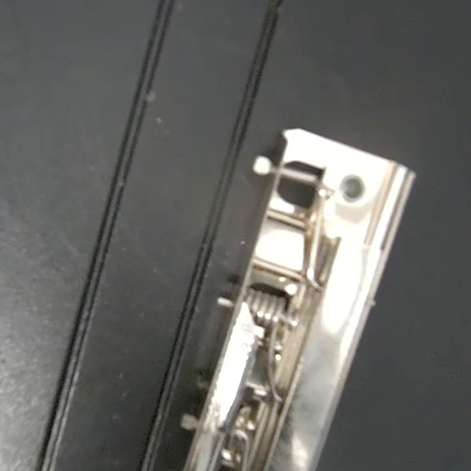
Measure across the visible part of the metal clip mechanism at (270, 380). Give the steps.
Real size ≈ 2.6 cm
Edges: (216, 363), (336, 402)
Size in pixels = √((336 - 216)² + (402 - 363)²) = 126 px
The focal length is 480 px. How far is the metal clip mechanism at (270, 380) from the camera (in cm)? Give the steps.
Distance from the camera = focal length · real size / size in pixels = 480 · 2.6 / 126 = 9.9 cm
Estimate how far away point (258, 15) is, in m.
0.092
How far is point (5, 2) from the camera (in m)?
0.086
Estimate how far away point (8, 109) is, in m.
0.088
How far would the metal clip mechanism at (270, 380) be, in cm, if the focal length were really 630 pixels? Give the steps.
Distance from the camera = focal length · real size / size in pixels = 630 · 2.6 / 126 = 13.0 cm
